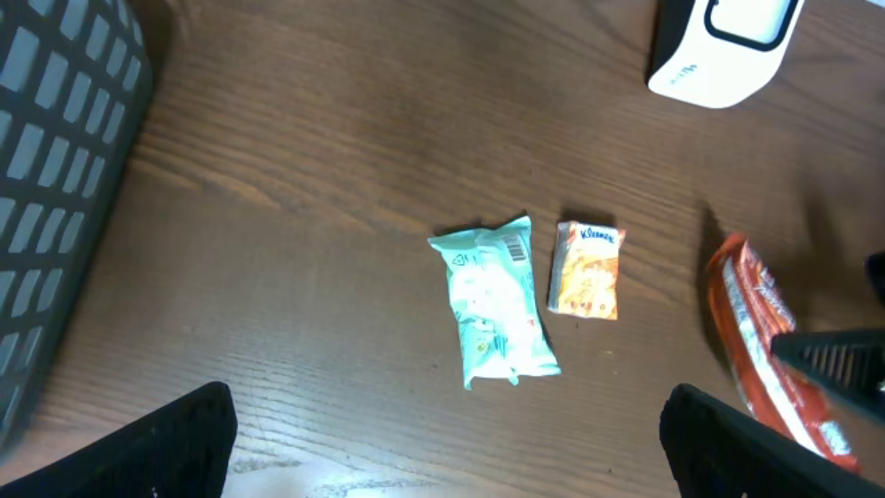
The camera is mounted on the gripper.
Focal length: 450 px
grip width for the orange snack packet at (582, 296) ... 5 cm
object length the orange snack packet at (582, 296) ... 7 cm
